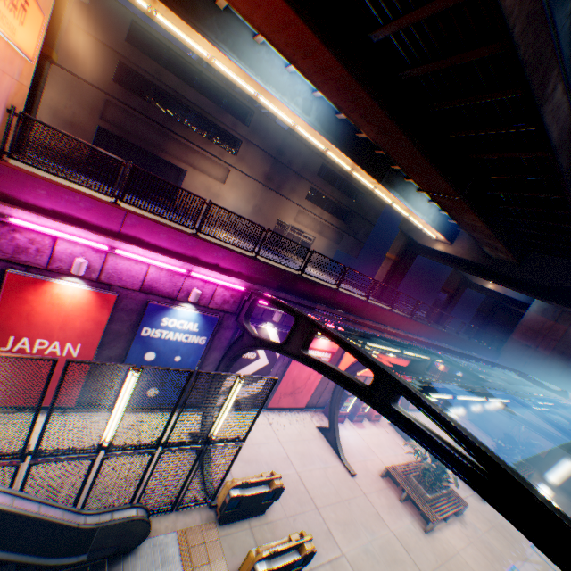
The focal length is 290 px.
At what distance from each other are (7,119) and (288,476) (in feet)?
47.0

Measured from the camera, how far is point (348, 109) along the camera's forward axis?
1109 centimetres

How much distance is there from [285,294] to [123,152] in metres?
23.8

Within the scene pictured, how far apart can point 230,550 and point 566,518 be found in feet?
27.0

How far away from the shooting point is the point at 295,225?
1399 inches

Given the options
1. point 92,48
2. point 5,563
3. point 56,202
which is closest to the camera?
point 5,563

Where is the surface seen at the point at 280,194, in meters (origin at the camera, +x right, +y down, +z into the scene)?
(-0.57, -10.44, 32.91)

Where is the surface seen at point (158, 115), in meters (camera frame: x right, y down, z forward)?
(-10.91, -14.59, 24.50)

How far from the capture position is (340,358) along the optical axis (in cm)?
1577

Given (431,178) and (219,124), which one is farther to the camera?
(219,124)

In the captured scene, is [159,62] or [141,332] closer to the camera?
[141,332]

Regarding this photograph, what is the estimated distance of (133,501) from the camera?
24.3 feet

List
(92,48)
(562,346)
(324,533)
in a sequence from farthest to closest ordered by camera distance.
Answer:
(562,346), (92,48), (324,533)

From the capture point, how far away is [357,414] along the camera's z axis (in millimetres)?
17609

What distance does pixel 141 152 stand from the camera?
1047 inches

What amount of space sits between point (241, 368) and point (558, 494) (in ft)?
89.8

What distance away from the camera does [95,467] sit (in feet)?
27.8

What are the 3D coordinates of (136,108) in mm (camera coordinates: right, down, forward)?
(-12292, -14655, 23625)

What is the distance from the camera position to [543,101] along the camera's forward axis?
28.7 ft

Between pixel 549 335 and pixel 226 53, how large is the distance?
33723 millimetres

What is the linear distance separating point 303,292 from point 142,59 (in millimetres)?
23931

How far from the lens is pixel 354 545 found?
10023 millimetres

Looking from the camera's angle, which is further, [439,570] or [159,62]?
[159,62]
